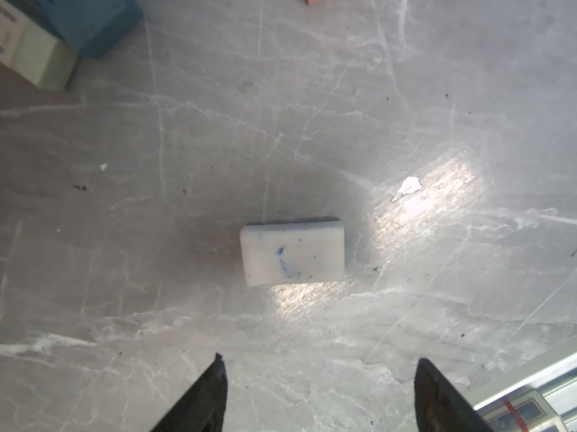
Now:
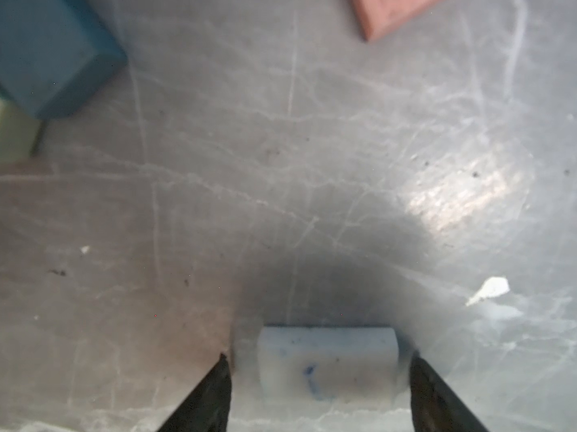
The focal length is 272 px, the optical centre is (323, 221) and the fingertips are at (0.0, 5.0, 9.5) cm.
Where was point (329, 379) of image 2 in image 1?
[295, 257]
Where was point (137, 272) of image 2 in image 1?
[146, 184]
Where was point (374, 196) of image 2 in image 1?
[321, 116]
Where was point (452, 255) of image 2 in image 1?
[378, 161]
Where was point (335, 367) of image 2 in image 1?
[299, 247]
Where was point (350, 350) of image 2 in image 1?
[309, 231]
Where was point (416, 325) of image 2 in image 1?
[359, 219]
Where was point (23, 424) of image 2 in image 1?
[38, 338]
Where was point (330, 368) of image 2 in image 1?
[295, 248]
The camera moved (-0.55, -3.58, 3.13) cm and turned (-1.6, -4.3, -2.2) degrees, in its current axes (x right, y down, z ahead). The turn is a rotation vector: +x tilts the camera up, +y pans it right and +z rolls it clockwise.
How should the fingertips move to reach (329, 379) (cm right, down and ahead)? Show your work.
Same point in image 1: (295, 257)
Lens distortion: small
Corrected for the turn = (295, 257) rotated by (1.6, 4.3, 2.2) degrees = (314, 248)
Shift in y = 248 − 379 = -131 px
Pixels from centre = 248 − 221 = 27 px
Depth = (focal length × move down − pixels from centre × move ahead) ÷ shift = (272 × (-3.58) − 27 × 3.13) ÷ (-131) = (-973.76 − 84.51) ÷ (-131) = -1058.27 ÷ (-131) = 8.1 cm
Right of the camera ≈ 0.2 cm
Down from the camera ≈ 4.4 cm
From the fingertips = (right, down, depth) − fingertips = (0.2, 4.4, 8.1) − (0.0, 5.0, 9.5) = (0.2, -0.6, -1.4) cm
Between the fingers? maybe
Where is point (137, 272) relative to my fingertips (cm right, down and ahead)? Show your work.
Same point in image 1: (146, 184)
Lens distortion: small
Corrected for the turn = (146, 184) rotated by (1.6, 4.3, 2.2) degrees = (175, 172)
Shift in y = 172 − 272 = -100 px
Pixels from centre = 172 − 221 = -49 px
Depth = (focal length × move down − pixels from centre × move ahead) ÷ shift = (272 × (-3.58) − (-49) × 3.13) ÷ (-100) = (-973.76 − (-153.37)) ÷ (-100) = -820.39 ÷ (-100) = 8.2 cm
Right of the camera = (x − centre x) × depth ÷ focal length = (137 − 323) × 8.2 ÷ 272 = -5.6 cm
Down from the camera = (y − centre y) × depth ÷ focal length = (272 − 221) × 8.2 ÷ 272 = 1.5 cm
From the fingertips = (right, down, depth) − fingertips = (-5.6, 1.5, 8.2) − (0.0, 5.0, 9.5) = (-5.6, -3.5, -1.3) cm
Between the fingers? no
